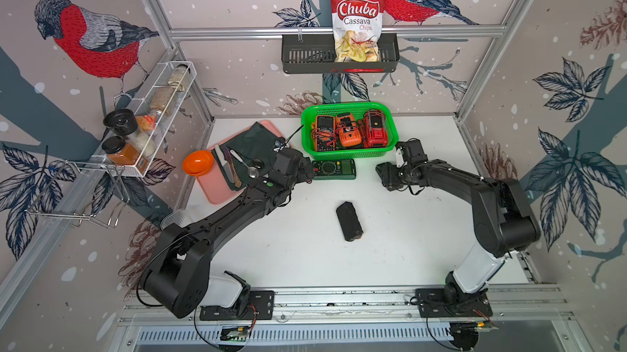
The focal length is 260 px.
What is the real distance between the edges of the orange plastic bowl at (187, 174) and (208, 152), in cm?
10.9
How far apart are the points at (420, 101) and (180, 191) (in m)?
1.11
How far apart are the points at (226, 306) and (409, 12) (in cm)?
103.9
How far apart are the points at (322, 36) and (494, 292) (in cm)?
96.7
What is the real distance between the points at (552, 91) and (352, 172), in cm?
66.4
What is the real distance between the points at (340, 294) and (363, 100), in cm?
79.0
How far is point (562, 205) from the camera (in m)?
0.76
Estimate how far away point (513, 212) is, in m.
0.52
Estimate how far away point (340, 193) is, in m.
0.99
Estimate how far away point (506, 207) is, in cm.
53.9
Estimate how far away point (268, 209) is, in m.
0.60
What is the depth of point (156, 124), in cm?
72.4
